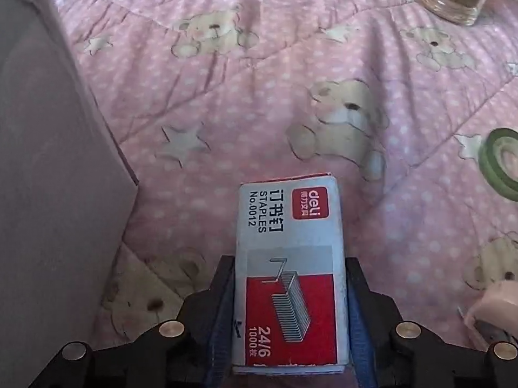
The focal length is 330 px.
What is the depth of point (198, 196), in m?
0.148
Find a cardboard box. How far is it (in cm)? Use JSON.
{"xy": [289, 293], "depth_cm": 10.8}
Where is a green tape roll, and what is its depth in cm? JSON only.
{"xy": [505, 150], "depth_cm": 17.3}
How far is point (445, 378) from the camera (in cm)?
5.9
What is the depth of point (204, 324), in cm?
8.3
